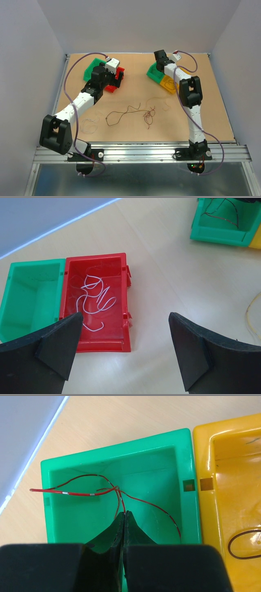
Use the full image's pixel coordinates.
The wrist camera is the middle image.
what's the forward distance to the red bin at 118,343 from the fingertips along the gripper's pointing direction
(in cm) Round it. Approx. 3 centimeters
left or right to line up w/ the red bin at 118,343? Left
